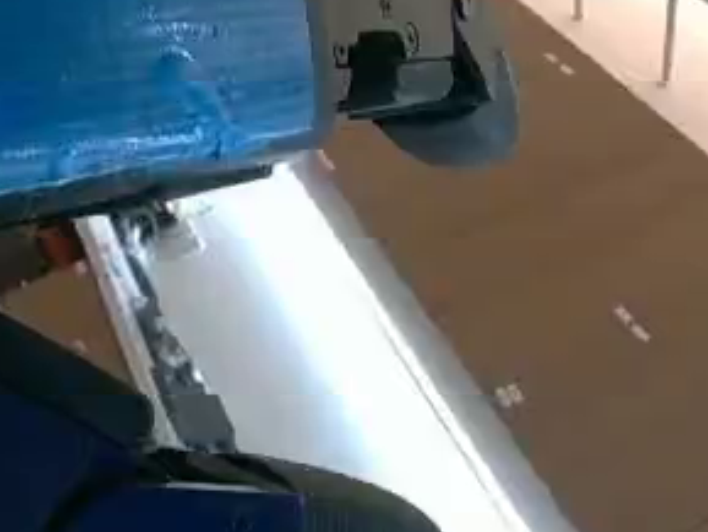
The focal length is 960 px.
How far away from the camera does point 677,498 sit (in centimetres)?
204.8

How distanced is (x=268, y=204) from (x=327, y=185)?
12.31 inches

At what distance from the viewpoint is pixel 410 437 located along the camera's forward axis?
96.50 inches

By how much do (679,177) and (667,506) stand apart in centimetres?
103.7

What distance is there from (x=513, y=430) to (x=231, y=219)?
52.51 inches

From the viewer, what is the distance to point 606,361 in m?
2.323

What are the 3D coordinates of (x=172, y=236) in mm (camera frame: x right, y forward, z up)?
(-601, 3185, 95)

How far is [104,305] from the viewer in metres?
2.645

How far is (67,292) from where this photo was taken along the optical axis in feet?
8.876

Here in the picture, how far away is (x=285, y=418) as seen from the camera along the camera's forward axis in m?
2.611

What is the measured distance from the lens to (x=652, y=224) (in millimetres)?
2600

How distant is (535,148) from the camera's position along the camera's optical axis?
2879 mm

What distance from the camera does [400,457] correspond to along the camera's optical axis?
2424 mm

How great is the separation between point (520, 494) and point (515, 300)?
0.544 m

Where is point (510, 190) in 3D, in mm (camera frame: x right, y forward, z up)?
(446, 2775, 214)

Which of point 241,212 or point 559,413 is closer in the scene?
point 559,413

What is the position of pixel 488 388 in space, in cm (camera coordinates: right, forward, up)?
(32.6, 233.2, -29.9)

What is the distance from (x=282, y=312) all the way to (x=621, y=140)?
1.112 meters

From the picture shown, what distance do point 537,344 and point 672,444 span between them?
41.6 centimetres
